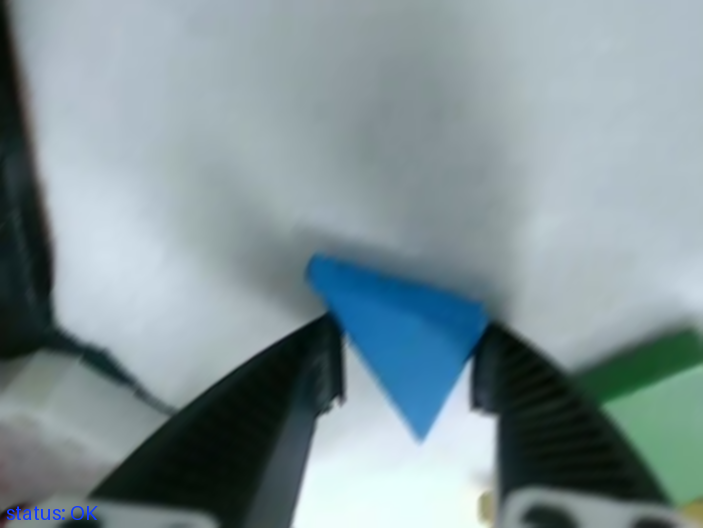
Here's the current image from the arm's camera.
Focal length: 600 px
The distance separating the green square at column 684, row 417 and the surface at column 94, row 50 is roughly 5 in.
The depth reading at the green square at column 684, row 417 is 5 in.
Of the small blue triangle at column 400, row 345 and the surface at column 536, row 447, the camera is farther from the small blue triangle at column 400, row 345.
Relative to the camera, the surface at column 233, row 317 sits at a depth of 5 in.
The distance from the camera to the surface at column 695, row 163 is 4 in.
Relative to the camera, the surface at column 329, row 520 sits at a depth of 7 in.
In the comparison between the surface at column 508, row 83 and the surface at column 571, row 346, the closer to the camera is the surface at column 508, row 83.
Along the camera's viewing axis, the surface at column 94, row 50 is 4 in out.
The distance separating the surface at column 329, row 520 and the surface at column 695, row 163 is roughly 5 in.
